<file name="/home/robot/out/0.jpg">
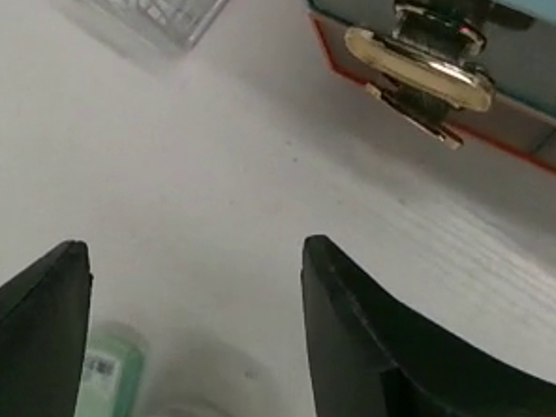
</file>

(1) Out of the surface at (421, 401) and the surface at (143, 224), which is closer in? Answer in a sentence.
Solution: Between the surface at (421, 401) and the surface at (143, 224), the lens is nearest to the surface at (421, 401).
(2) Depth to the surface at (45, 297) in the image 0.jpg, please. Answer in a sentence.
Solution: The range from the camera to the surface at (45, 297) in the image 0.jpg is 11.1 cm.
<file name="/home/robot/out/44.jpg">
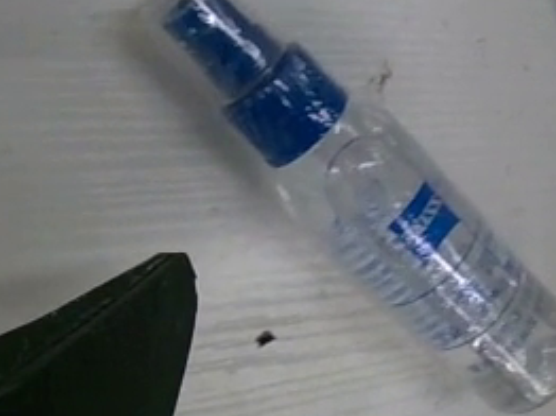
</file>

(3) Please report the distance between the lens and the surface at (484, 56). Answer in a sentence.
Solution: The distance between the lens and the surface at (484, 56) is 21.0 cm.
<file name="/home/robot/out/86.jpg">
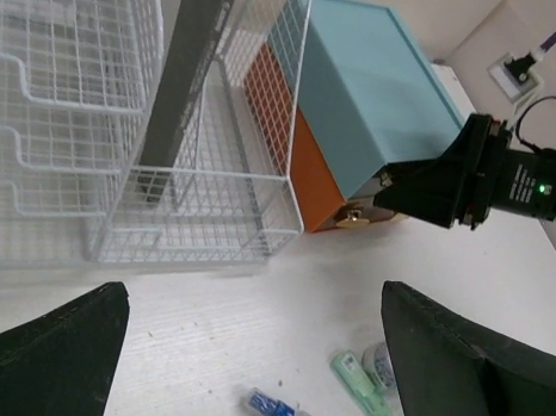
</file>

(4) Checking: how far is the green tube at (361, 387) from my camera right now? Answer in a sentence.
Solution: The camera is separated from the green tube at (361, 387) by 45.8 cm.
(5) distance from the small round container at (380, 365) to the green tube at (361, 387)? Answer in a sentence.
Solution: The distance separating the small round container at (380, 365) and the green tube at (361, 387) is roughly 2.9 cm.
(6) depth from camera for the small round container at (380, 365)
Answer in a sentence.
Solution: The distance between the camera and the small round container at (380, 365) comes out to 46.4 cm.
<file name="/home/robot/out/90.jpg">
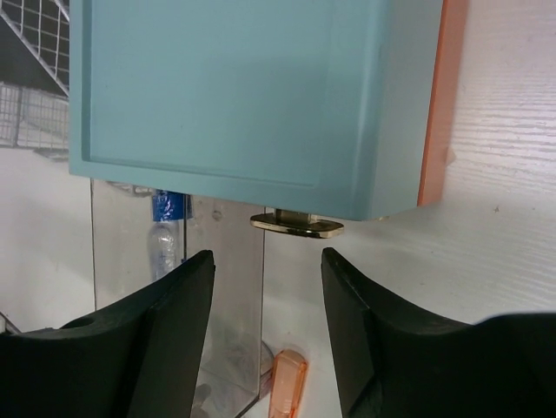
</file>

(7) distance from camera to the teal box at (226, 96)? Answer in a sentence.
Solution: Relative to the camera, the teal box at (226, 96) sits at a depth of 12.0 cm.
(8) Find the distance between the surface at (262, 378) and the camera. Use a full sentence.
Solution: The distance between the camera and the surface at (262, 378) comes out to 28.4 cm.
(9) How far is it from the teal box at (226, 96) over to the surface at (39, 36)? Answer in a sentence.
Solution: From the teal box at (226, 96) to the surface at (39, 36) it is 26.3 cm.
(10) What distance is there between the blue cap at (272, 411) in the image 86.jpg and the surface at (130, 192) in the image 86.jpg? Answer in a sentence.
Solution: The distance of the blue cap at (272, 411) in the image 86.jpg from the surface at (130, 192) in the image 86.jpg is about 25.1 cm.
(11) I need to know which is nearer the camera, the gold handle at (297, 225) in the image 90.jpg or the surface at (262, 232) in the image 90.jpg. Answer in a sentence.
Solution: Out of the gold handle at (297, 225) in the image 90.jpg and the surface at (262, 232) in the image 90.jpg, closest to the camera is the gold handle at (297, 225) in the image 90.jpg.
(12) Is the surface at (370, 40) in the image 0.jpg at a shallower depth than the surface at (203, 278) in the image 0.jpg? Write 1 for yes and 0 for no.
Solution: 1
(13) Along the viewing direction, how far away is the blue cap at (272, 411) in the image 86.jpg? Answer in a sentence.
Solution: The photo places the blue cap at (272, 411) in the image 86.jpg at a depth of 39.5 cm.
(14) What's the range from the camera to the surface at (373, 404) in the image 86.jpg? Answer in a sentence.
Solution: The depth at the surface at (373, 404) in the image 86.jpg is 45.6 cm.
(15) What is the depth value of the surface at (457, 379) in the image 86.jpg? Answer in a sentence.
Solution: The photo places the surface at (457, 379) in the image 86.jpg at a depth of 8.8 cm.
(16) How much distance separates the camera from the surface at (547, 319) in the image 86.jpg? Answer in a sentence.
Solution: The distance between the lens and the surface at (547, 319) in the image 86.jpg is 66.6 cm.
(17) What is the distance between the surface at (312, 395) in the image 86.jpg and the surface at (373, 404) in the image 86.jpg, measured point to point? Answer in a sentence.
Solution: As the crow flies, the surface at (312, 395) in the image 86.jpg to the surface at (373, 404) in the image 86.jpg is 6.5 cm.
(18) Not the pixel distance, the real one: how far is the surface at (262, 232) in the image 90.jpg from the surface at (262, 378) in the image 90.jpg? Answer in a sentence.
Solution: The real-world distance between the surface at (262, 232) in the image 90.jpg and the surface at (262, 378) in the image 90.jpg is approximately 12.1 cm.
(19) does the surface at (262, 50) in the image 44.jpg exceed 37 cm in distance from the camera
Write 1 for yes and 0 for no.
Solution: 0
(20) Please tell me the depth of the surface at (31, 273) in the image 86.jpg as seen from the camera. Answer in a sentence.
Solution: Looking through the camera, the surface at (31, 273) in the image 86.jpg is about 38.8 cm away.
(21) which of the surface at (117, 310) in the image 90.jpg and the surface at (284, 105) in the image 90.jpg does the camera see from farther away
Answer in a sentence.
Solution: Depth comparison of the surface at (117, 310) in the image 90.jpg and the surface at (284, 105) in the image 90.jpg: the farther is the surface at (284, 105) in the image 90.jpg.
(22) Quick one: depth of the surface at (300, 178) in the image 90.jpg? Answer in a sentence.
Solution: The distance between the lens and the surface at (300, 178) in the image 90.jpg is 10.4 cm.
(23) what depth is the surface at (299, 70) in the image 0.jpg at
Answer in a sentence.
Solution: The surface at (299, 70) in the image 0.jpg is at a depth of 30.6 cm.
